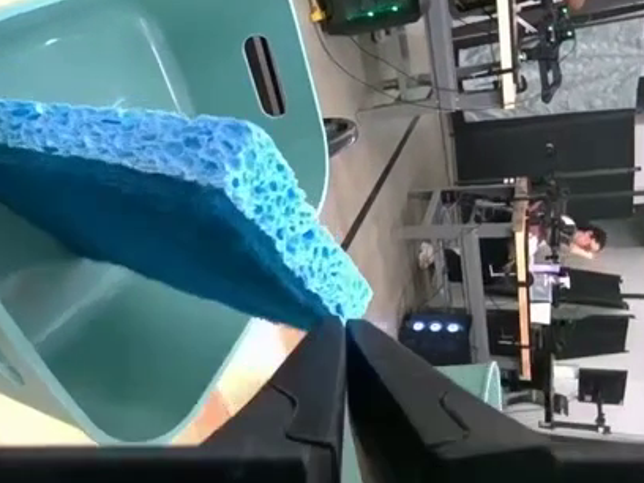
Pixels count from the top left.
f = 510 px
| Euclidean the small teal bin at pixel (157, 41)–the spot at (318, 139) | 7 cm |
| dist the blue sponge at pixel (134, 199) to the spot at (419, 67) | 366 cm |
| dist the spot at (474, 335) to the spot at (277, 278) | 402 cm |
